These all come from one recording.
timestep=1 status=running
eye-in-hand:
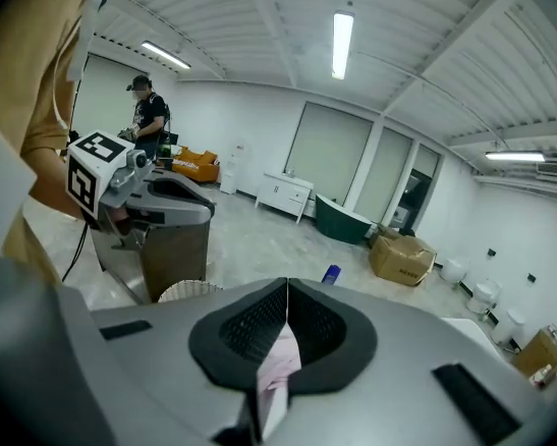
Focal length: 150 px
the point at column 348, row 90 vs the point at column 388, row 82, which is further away The more distant is the point at column 348, row 90.
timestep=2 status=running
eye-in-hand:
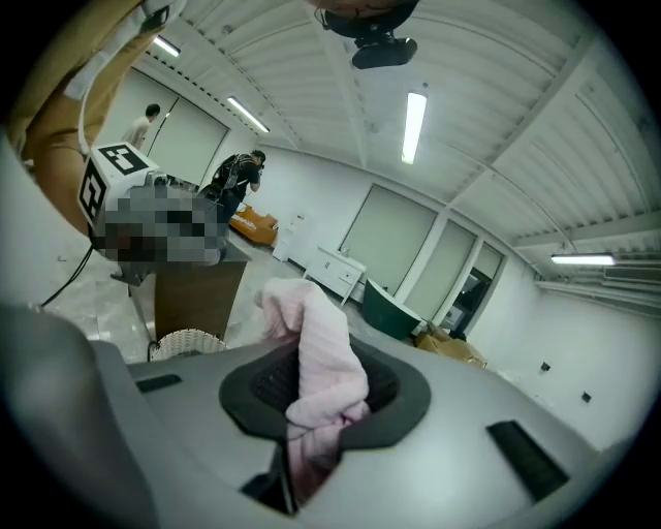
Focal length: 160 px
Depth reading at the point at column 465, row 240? Estimated at 266 centimeters.
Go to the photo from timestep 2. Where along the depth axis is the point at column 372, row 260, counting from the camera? Close to 332 centimeters.
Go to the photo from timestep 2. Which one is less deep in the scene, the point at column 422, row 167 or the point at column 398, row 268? Looks like the point at column 422, row 167.
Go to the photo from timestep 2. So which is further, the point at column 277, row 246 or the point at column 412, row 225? It would be the point at column 277, row 246.
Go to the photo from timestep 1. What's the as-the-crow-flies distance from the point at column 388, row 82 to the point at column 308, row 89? I'd say 159 centimeters.
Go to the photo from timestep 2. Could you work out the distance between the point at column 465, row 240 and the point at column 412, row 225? 119 centimeters
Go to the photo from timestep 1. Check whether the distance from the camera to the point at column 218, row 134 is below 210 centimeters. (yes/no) no
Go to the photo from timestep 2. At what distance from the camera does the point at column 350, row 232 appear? That's 347 centimeters.
